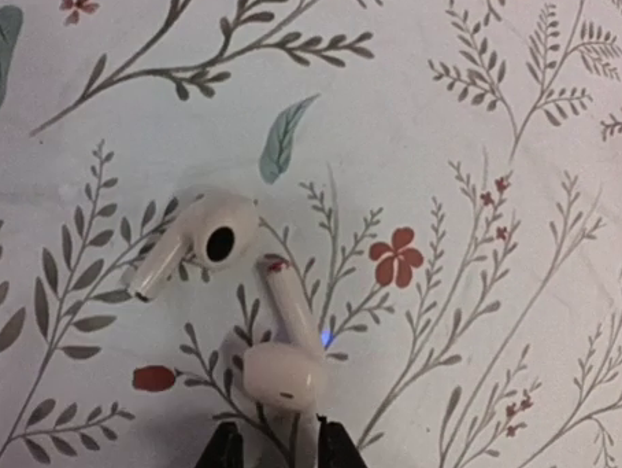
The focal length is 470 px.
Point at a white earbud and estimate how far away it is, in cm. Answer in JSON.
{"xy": [285, 375], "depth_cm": 9.4}
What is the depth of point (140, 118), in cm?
10.4
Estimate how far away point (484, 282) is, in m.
0.111
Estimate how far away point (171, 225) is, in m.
0.098
